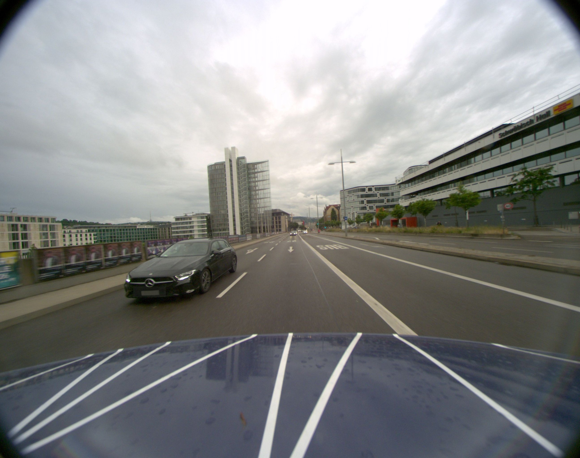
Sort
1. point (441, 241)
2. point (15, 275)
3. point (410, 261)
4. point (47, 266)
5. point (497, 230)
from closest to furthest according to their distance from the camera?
point (15, 275) < point (47, 266) < point (410, 261) < point (441, 241) < point (497, 230)

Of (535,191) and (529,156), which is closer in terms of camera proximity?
(535,191)

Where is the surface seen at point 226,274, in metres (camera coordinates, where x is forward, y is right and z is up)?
(7.21, -2.27, -1.53)

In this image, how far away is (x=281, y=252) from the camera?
15.6 m

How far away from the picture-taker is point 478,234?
21.8m

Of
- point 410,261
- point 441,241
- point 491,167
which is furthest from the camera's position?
point 491,167

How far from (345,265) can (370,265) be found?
991 mm

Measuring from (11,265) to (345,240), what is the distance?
20843 mm

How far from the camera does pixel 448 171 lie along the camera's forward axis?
5003 centimetres

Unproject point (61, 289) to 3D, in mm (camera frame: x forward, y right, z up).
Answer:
(5910, -6663, -1697)

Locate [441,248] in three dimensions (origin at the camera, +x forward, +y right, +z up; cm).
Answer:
(1106, 816, -94)

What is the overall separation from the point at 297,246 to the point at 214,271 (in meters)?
11.3

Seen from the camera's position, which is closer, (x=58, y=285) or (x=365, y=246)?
(x=58, y=285)

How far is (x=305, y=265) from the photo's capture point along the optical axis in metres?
8.66

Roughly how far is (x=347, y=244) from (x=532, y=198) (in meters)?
41.4

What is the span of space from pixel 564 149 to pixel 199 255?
55493 mm

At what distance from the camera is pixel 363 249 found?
43.7 ft

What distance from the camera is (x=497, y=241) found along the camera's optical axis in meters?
15.6

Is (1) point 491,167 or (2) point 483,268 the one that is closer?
(2) point 483,268

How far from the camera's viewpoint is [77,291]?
6027 mm

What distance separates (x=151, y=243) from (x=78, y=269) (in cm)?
333

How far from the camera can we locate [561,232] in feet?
67.2

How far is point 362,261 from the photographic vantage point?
898cm
